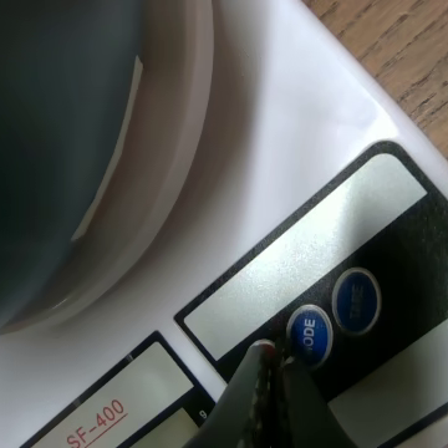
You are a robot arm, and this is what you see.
the blue MODE button, width
(Unit: inches)

0.4 inches

How far into the scene is the blue MODE button, counting from the camera?
a) 3.7 inches b) 5.6 inches

a

